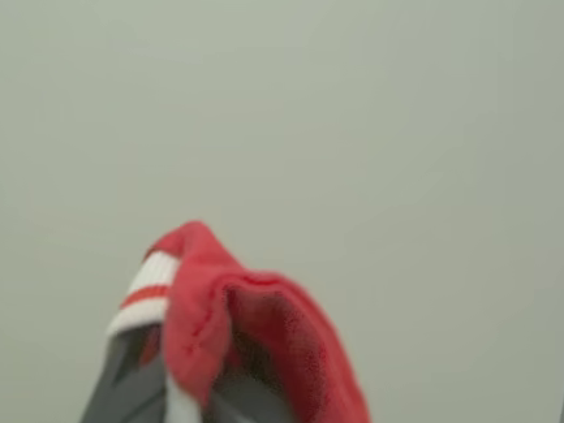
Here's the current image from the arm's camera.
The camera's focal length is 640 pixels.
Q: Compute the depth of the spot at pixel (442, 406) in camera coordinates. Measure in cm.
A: 64.1 cm
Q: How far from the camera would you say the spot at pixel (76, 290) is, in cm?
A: 87.2 cm
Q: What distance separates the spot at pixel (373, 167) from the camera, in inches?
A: 25.5 in
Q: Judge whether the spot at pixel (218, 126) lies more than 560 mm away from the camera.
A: Yes
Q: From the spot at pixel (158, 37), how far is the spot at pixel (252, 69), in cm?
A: 13.7 cm
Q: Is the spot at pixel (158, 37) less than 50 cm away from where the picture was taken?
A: No
